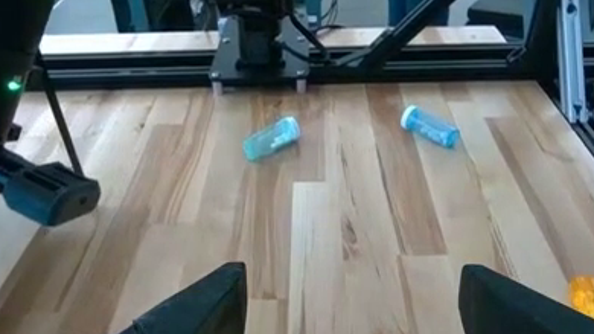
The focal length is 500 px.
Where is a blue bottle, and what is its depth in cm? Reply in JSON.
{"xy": [418, 121], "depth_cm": 54.1}
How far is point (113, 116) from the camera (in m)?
0.59
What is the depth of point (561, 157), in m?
0.51
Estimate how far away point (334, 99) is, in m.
0.61
